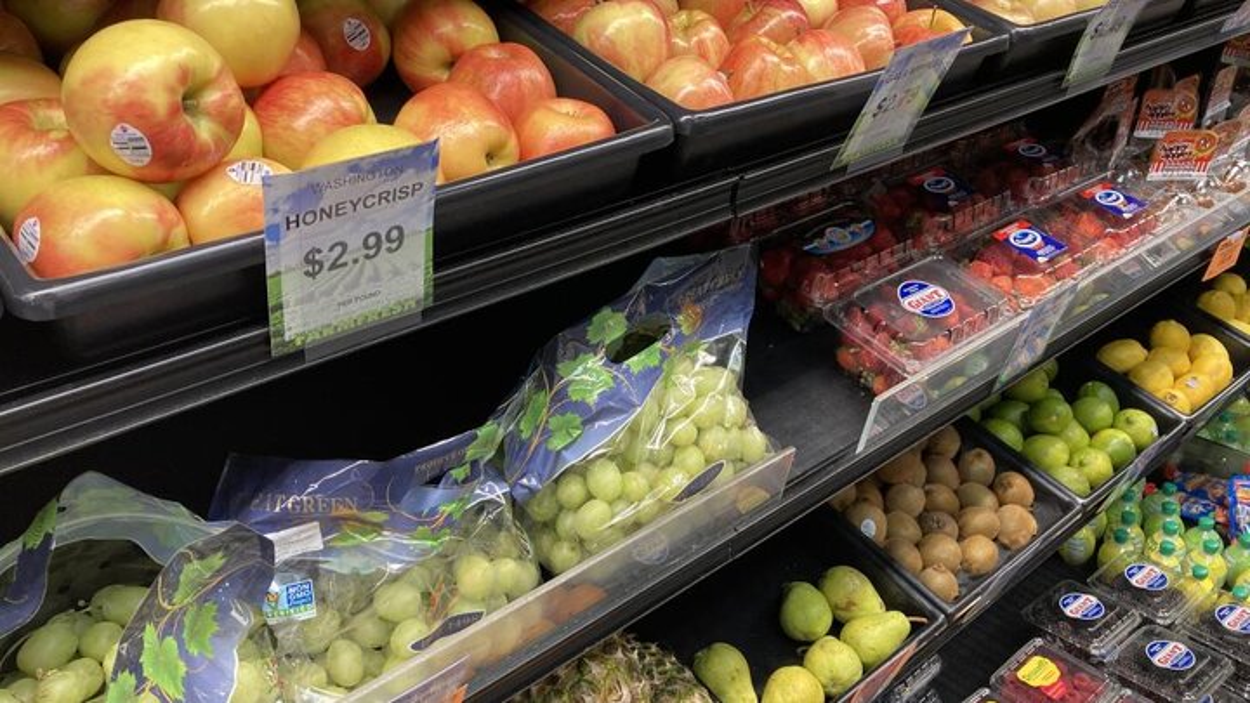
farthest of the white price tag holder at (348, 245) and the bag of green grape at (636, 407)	The bag of green grape.
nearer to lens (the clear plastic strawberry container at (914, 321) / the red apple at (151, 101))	The red apple.
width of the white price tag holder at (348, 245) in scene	10.7 cm.
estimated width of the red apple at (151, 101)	8.3 cm.
